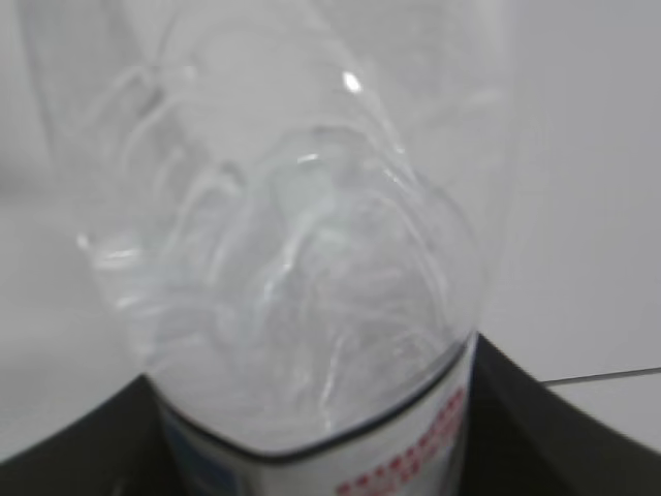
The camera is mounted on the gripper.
i need the depth for the spot at (x=509, y=72)
Answer in cm. Answer in JSON.
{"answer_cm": 31}
Please tell me the depth of the spot at (x=2, y=279) as seen from the camera. Answer in cm. Answer in JSON.
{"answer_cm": 21}
I need to know: is the spot at (x=626, y=305) nearer the camera than the spot at (x=21, y=394) is? Answer in JSON.
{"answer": false}
The spot at (x=447, y=67): more than 60 cm from the lens or not? Answer in JSON.
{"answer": false}
the depth at the spot at (x=74, y=275) (cm)? Answer in JSON.
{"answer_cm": 23}
Find the distance between the spot at (x=563, y=70) and the camera. Answer in cm. Answer in JSON.
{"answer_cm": 30}
How much distance lies between the spot at (x=509, y=72) and the spot at (x=74, y=275), point to point (cm)? Answer in JSON.
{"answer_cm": 27}
How much is the distance from the spot at (x=2, y=279) to the spot at (x=563, y=70) (cm)? Answer in JSON.
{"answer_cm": 31}
